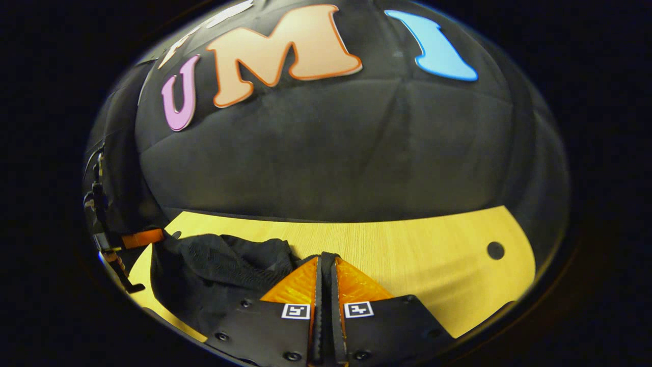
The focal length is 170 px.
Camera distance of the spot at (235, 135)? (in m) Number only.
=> 0.344
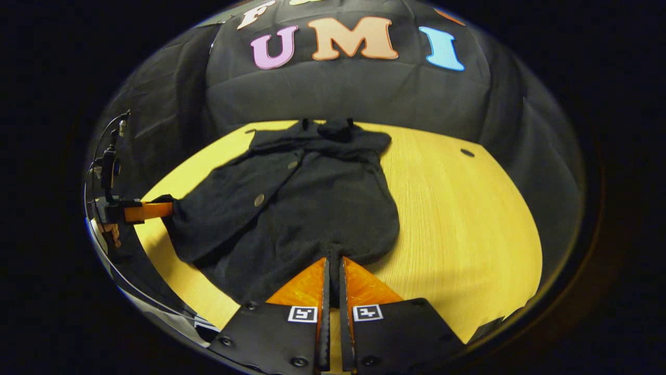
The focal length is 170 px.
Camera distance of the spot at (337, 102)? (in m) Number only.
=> 0.608
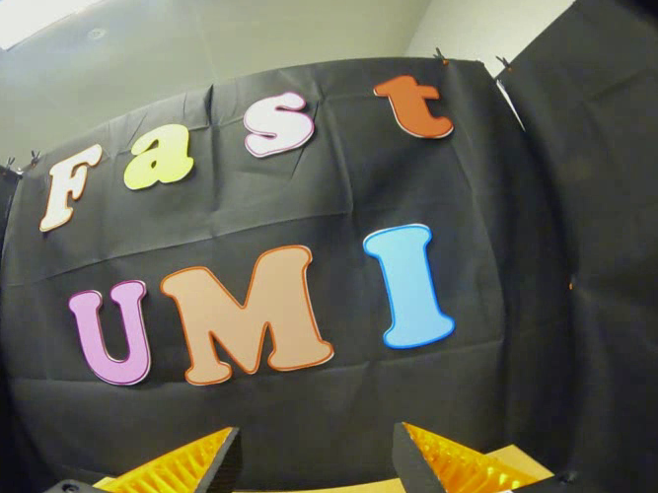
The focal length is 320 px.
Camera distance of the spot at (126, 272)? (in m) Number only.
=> 0.712
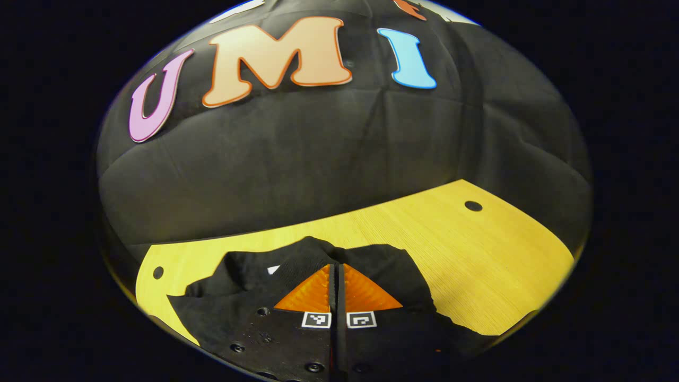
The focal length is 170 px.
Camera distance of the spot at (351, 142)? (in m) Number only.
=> 0.342
